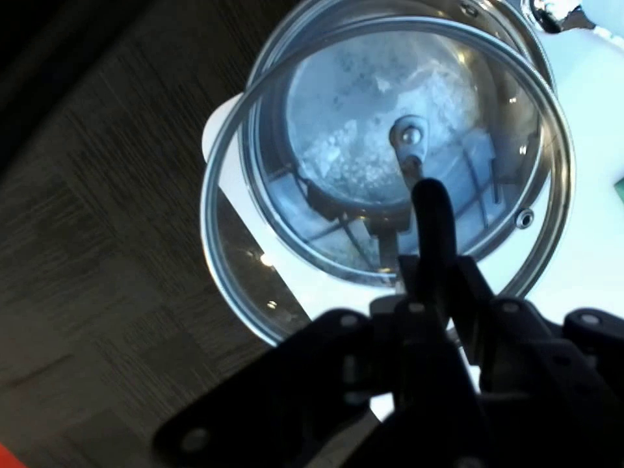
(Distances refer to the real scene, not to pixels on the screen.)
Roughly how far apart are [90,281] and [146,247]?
0.167 m

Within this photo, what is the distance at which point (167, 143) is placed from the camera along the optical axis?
3.394 ft

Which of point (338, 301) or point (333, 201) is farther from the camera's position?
point (338, 301)

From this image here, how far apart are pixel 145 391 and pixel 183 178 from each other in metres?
0.610

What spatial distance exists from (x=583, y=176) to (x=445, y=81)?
0.211 metres

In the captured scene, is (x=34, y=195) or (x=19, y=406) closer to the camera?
(x=34, y=195)

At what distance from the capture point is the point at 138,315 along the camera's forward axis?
120.8 centimetres

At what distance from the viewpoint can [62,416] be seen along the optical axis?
4.379 feet

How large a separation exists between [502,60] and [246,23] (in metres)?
0.825

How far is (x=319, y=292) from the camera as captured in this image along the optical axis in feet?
1.364

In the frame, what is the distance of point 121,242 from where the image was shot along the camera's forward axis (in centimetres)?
113.0

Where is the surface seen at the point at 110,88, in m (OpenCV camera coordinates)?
(-0.402, -0.291, 0.992)

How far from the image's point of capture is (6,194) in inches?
42.89

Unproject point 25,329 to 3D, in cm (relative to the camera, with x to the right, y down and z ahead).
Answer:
(-69.9, 23.4, 122.8)

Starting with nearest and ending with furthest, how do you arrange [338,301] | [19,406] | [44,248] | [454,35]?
[454,35] → [338,301] → [44,248] → [19,406]

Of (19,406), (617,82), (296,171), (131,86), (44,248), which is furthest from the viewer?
(19,406)

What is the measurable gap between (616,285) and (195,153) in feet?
2.777

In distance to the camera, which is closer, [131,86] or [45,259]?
[131,86]

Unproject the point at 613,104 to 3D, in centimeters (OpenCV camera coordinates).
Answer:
(22.9, -9.8, 34.7)

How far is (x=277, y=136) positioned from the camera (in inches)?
9.33

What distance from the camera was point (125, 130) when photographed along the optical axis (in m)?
1.025

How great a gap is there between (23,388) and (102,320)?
12.20 inches

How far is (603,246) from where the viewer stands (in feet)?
1.296
